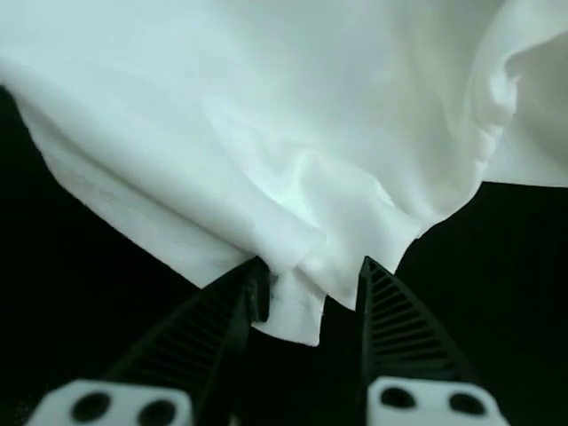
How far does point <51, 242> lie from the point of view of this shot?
6.6 inches
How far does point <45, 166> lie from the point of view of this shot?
6.2 inches
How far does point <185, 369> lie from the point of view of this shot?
3.5 inches
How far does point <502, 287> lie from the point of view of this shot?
7.1 inches
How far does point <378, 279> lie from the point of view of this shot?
4.7 inches
